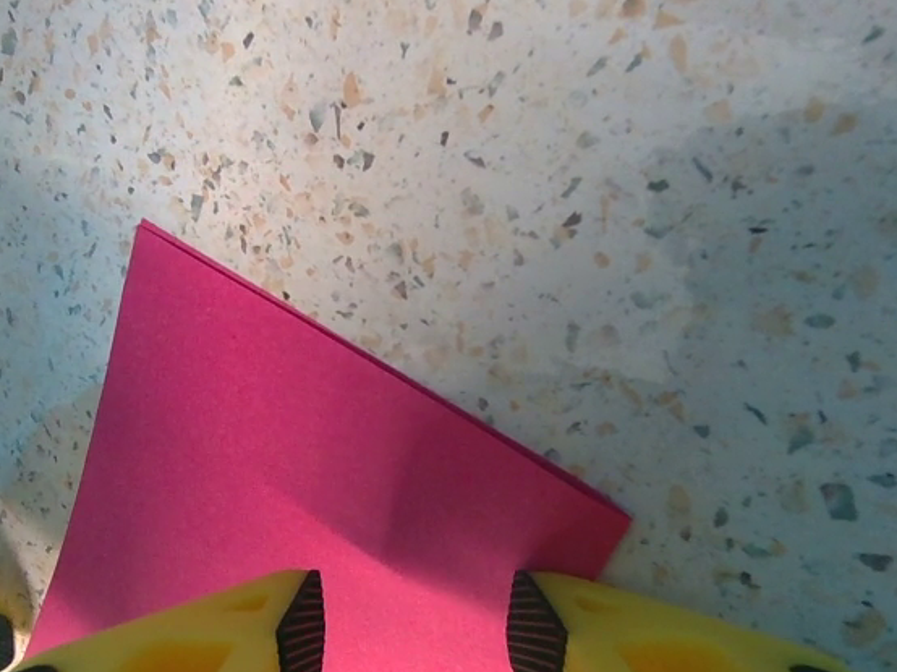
Input: Still short of the paper seen at (295,457) after the jaws advance 4 cm straight ahead?
a. Yes b. No
Output: b. No
Input: Operator question: how far should I jog the arm left/right and up/down to center on the paper seen at (295,457)?
a. 2 cm right, then 1 cm up b. 2 cm left, then 1 cm up
Output: b. 2 cm left, then 1 cm up
